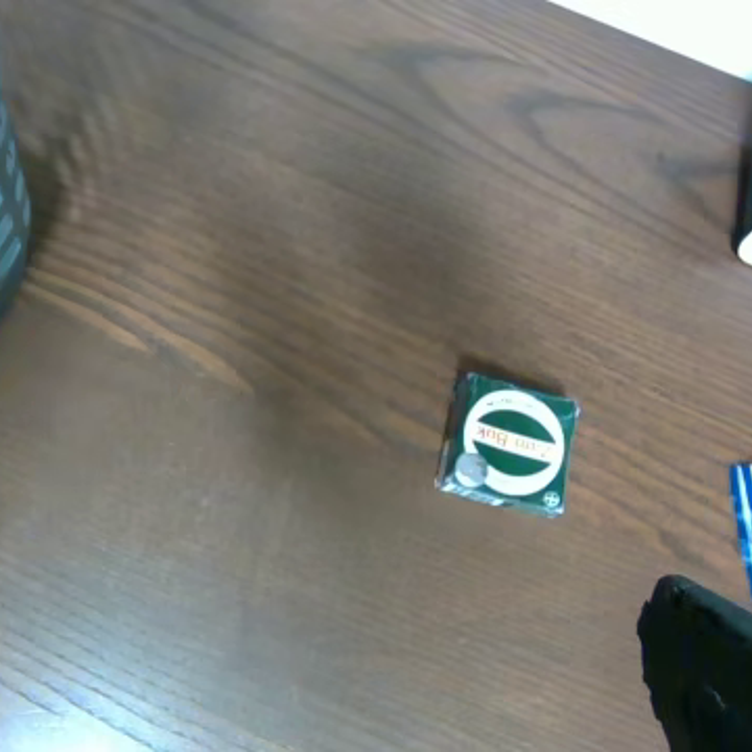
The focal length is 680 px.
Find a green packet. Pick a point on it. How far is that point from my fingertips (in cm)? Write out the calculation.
Where the fingertips would meet: at (301, 617), depth ≈ 9.5 cm
Green packet: at (508, 425), depth ≈ 35.9 cm
Ahead = object depth − fingertip depth = 35.9 − 9.5 = 26.4 cm
Right of the fingertips ≈ 10.7 cm
Down from the fingertips ≈ -0.9 cm
Total distance = √(ahead² + right² + down²) = √(26.4² + 10.7² + (-0.9)²) = 28.5 cm
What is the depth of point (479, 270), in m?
0.415
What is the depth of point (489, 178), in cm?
43.5
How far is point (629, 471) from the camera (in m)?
0.388
